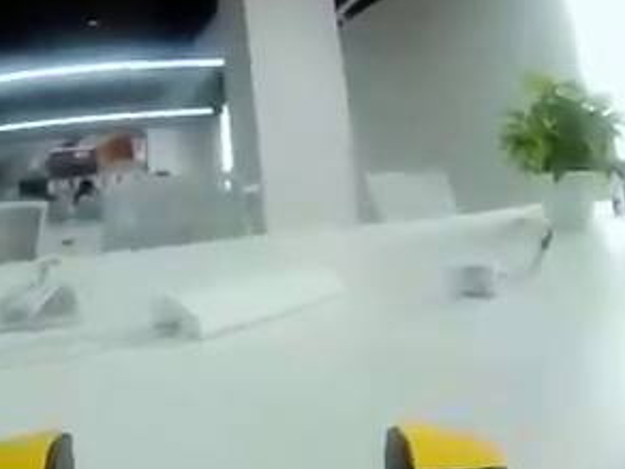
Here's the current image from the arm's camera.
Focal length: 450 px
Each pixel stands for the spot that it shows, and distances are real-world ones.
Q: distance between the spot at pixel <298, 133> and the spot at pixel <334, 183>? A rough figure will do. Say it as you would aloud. Forty-two centimetres.
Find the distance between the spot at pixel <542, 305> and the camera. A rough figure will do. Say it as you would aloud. Forty-one centimetres.
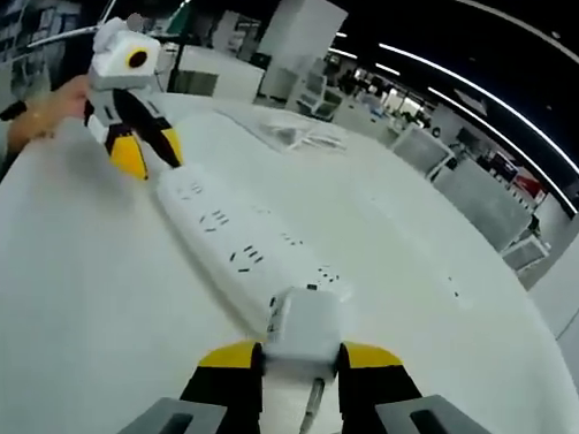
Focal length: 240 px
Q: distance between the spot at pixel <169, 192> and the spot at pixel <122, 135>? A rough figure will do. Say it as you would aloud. Eight centimetres.
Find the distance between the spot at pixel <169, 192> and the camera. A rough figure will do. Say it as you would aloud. Twenty-one centimetres.
